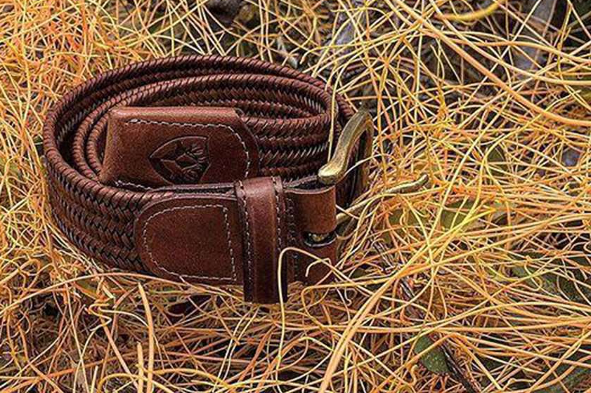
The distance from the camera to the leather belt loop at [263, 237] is 47 centimetres.
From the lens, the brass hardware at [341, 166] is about 47 centimetres away.
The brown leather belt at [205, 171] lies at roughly 50 centimetres from the camera.
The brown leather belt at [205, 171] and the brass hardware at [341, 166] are 5 centimetres apart.
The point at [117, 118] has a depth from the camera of 49 centimetres.
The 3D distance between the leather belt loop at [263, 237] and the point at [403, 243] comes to 7 centimetres.
